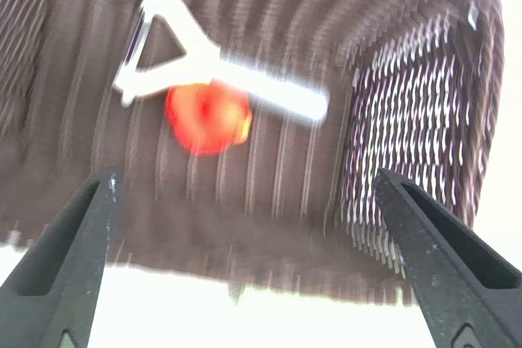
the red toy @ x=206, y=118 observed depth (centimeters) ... 27.2
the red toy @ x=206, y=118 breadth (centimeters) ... 6.3
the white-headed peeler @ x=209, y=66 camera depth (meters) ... 0.273
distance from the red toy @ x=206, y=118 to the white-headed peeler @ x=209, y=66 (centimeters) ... 3.8
